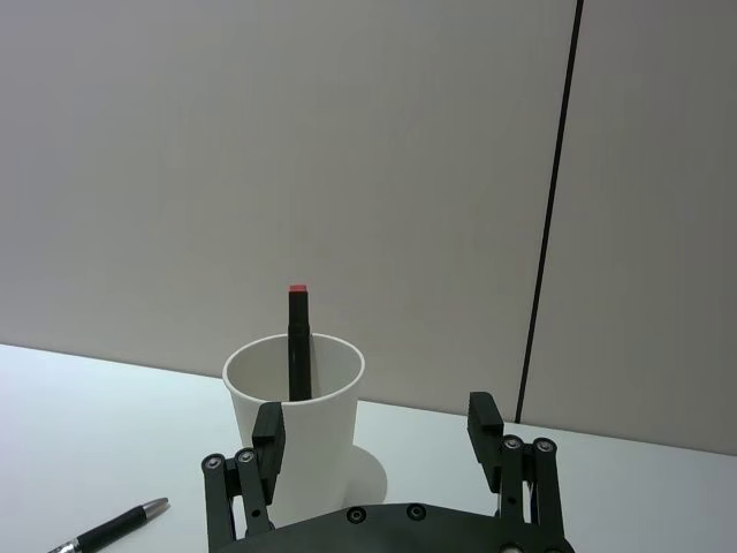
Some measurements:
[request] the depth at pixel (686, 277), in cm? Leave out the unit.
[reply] 34
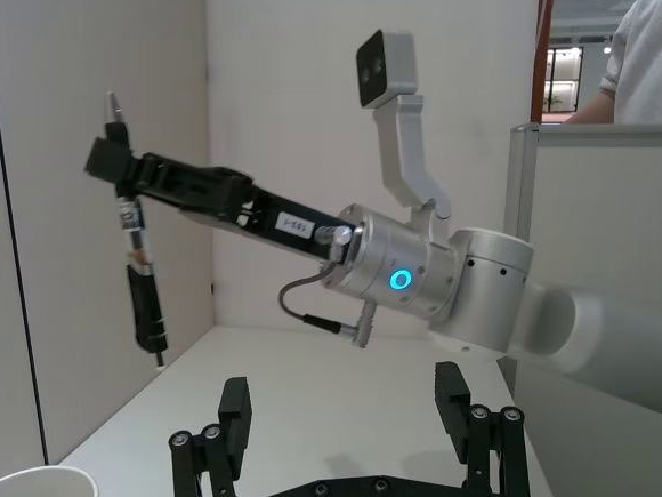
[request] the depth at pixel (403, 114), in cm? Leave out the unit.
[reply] 29
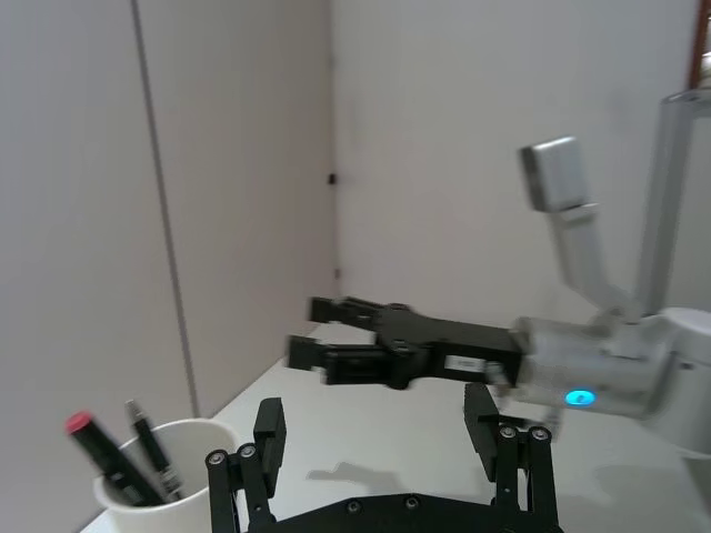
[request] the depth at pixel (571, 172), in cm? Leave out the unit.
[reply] 25
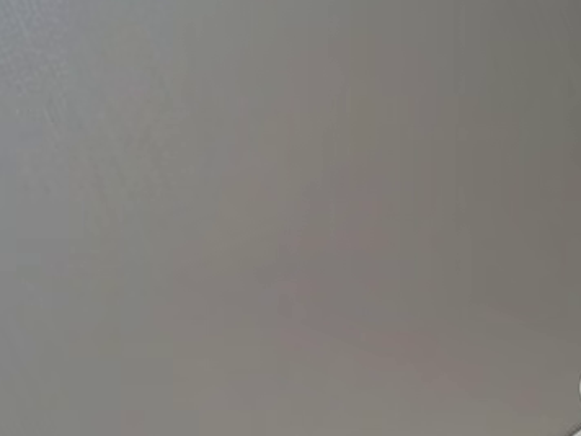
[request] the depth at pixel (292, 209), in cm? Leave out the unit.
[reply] 35
